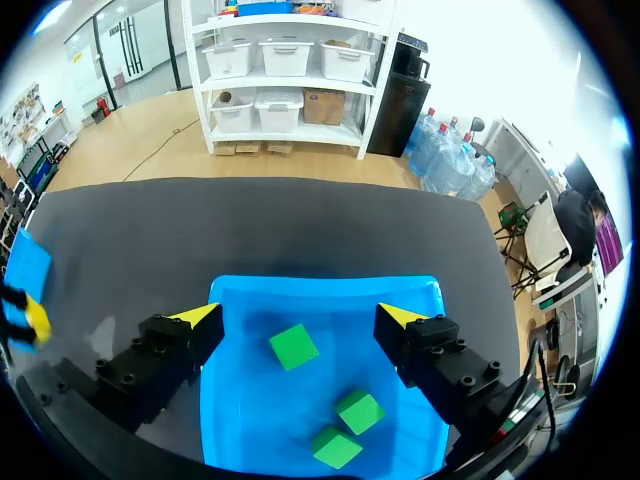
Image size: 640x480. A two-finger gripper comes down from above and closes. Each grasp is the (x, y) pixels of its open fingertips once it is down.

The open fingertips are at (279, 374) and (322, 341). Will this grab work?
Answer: Yes

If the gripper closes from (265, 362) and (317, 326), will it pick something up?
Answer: No

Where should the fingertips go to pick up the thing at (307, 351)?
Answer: [[271, 358], [315, 337]]

